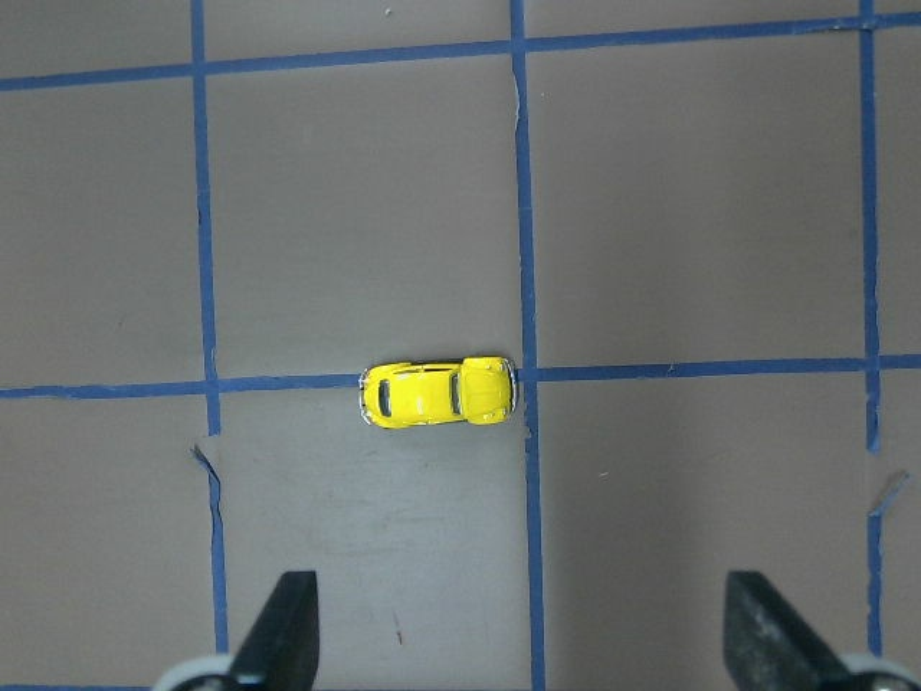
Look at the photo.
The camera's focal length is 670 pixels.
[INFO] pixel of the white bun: Can't see any white bun.
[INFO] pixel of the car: (435, 393)
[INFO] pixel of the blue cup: Not visible.
